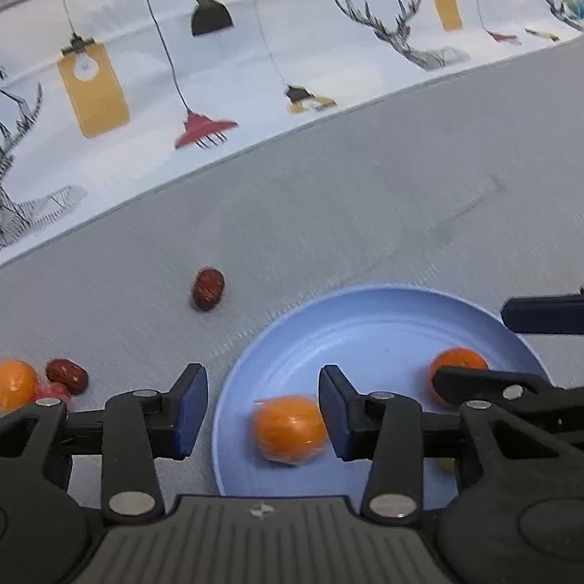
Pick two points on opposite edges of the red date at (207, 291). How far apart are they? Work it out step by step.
Real size ≈ 3.4 cm
Edge pixels: (200, 312), (215, 269)
Size in the image = √((215 - 200)² + (312 - 269)²) = 46 px
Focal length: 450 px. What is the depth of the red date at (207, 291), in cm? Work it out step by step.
Depth = focal length × real size / size in the image = 450 × 3.4 / 46 = 33.3 cm
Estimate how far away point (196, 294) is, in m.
0.33
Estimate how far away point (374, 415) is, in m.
0.10
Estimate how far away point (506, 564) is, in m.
0.04
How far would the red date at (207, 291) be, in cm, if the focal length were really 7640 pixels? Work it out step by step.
Depth = focal length × real size / size in the image = 7640 × 3.4 / 46 = 564.7 cm
